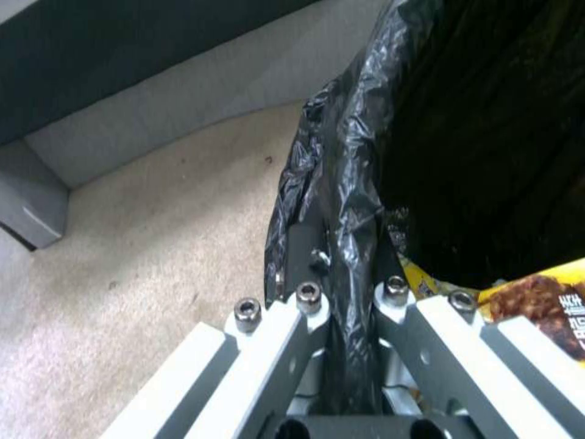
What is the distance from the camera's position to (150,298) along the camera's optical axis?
1.497 feet

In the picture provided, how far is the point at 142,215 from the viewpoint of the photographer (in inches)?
21.64

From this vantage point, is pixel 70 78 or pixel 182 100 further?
pixel 182 100

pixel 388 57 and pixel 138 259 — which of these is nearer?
pixel 388 57

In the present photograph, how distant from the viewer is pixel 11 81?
0.397 m

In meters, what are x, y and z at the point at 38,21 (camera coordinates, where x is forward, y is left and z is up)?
(0.357, 0.312, 0.186)

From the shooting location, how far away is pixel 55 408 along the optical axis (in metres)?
0.401

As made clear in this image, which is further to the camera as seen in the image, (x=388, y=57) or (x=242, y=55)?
(x=242, y=55)

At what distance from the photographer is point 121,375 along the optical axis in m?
0.404

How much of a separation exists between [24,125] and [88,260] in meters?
0.185

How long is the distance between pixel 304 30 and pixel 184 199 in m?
0.326

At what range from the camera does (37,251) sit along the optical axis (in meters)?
0.556

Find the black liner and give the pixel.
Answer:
[347, 183]

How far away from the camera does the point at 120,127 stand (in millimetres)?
581

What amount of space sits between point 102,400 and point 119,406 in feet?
0.089

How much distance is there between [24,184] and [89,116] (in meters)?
0.138

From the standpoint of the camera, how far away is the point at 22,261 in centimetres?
55.2

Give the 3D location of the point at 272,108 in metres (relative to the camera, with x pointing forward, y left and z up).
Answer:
(0.646, 0.041, 0.187)
